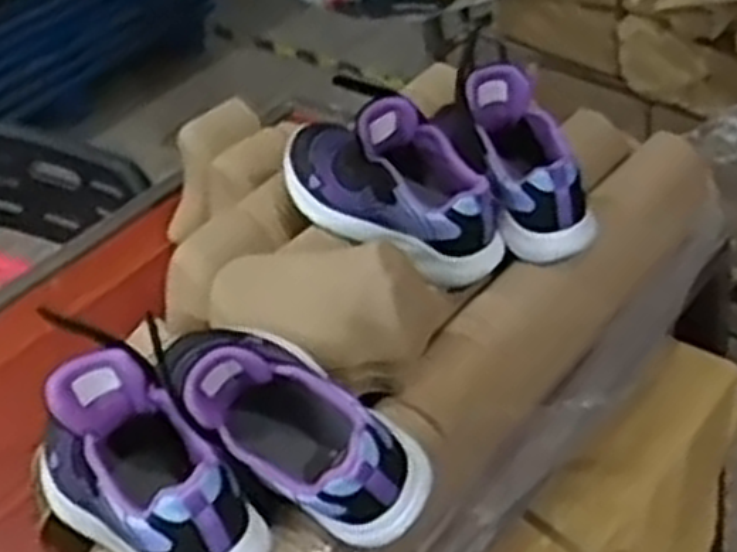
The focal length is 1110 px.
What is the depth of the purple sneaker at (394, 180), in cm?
88.1
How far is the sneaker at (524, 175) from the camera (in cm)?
87.3
